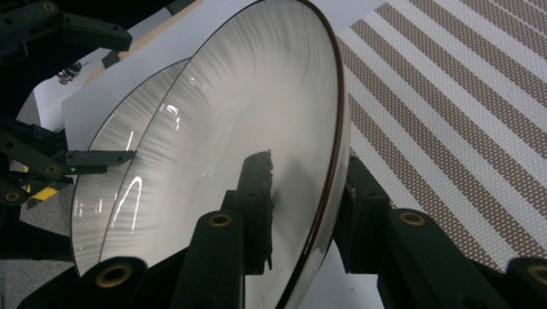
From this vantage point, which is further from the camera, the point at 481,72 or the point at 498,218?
the point at 481,72

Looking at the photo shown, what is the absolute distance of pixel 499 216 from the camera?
15.0cm

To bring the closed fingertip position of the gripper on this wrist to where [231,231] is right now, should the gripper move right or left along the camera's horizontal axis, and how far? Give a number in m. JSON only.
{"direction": "left", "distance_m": 0.019}

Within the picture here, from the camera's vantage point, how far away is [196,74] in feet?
0.631

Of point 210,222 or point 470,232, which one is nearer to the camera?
point 210,222

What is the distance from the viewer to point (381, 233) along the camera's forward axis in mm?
74

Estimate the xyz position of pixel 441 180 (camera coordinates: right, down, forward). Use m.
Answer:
(0.100, 0.015, 0.164)

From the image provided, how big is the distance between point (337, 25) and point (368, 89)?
6.5cm

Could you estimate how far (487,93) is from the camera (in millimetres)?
172

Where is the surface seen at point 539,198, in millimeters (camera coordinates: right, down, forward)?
(141, 23, 147)

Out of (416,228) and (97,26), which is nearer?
(416,228)

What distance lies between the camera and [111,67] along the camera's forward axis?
292 millimetres

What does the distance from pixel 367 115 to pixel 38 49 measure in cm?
21.9

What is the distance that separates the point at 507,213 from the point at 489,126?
0.051 m

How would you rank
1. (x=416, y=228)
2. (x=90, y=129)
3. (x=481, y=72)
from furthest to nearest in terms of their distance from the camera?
(x=90, y=129) > (x=481, y=72) > (x=416, y=228)

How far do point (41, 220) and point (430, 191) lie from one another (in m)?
1.637

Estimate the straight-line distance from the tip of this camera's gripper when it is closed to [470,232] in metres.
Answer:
0.112

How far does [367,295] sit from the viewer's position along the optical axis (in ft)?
0.514

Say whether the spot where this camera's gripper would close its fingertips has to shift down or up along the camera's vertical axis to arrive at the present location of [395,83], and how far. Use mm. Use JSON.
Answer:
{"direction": "up", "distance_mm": 58}

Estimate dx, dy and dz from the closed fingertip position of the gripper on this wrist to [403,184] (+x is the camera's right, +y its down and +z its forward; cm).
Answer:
(7.0, 1.0, 5.7)

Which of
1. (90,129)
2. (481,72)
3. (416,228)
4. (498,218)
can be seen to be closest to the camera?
(416,228)

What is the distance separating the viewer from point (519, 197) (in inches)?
5.91

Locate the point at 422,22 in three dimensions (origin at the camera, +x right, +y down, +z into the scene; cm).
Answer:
(10.9, -9.7, 20.1)

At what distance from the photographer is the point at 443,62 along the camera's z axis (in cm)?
18.7

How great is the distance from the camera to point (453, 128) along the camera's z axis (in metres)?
0.172

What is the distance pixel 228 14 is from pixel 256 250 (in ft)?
0.816

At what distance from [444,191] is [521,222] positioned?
3.8 centimetres
